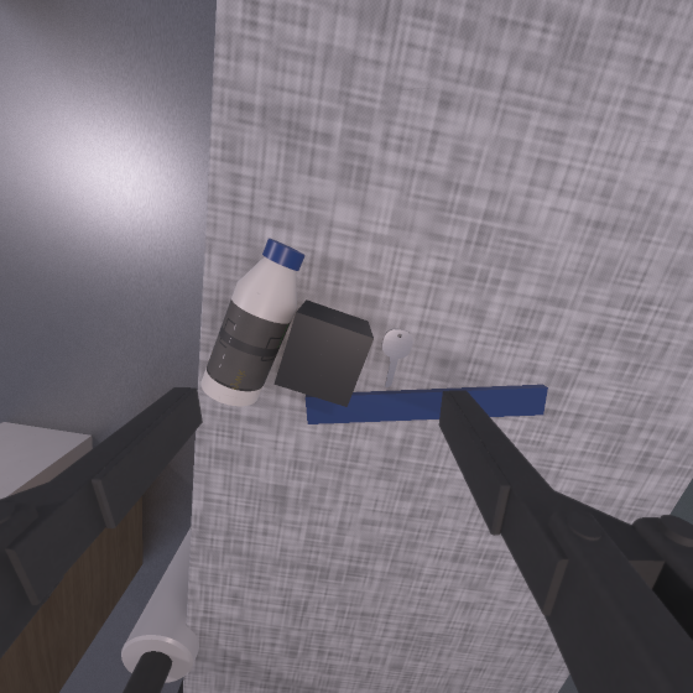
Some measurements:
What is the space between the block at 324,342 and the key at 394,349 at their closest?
About 19 millimeters
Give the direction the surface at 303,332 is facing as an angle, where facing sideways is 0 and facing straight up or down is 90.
About 90 degrees
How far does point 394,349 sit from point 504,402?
About 120 millimeters
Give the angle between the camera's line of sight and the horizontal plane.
About 73 degrees
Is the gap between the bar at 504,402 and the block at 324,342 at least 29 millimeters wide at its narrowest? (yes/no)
No
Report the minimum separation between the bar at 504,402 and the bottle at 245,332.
About 41 millimeters
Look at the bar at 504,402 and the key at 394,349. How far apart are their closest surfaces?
About 5 millimeters
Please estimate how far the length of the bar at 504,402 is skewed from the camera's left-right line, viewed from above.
About 2 degrees
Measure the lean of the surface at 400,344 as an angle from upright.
About 90 degrees
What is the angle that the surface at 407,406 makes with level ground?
About 0 degrees
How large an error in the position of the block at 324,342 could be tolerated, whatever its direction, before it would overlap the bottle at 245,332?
About 4 millimeters
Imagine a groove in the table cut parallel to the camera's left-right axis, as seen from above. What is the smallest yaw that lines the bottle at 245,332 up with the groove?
About 65 degrees
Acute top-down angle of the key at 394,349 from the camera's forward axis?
About 12 degrees
